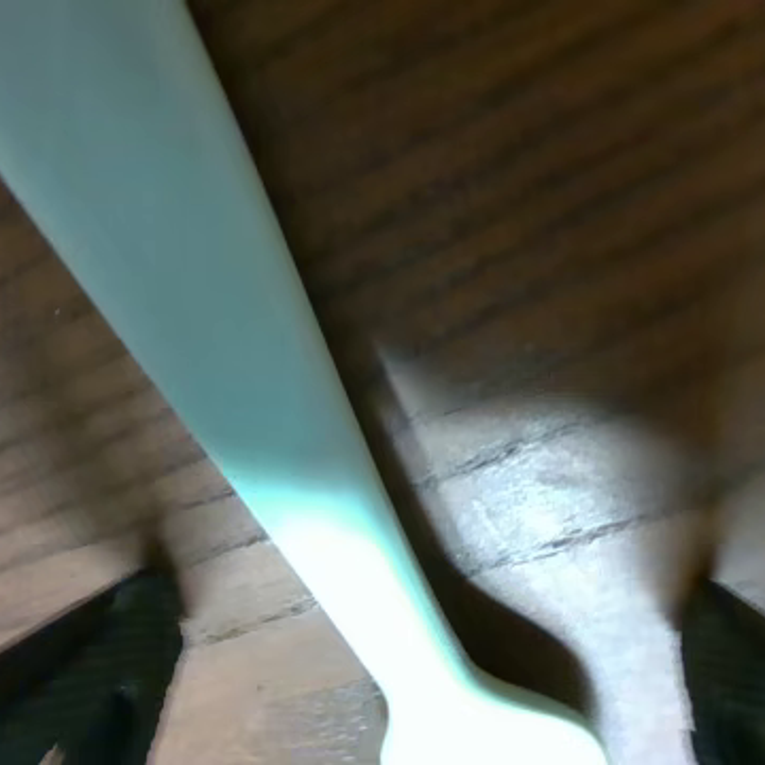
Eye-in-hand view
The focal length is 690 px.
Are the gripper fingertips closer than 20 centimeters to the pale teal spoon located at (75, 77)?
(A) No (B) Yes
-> (B)
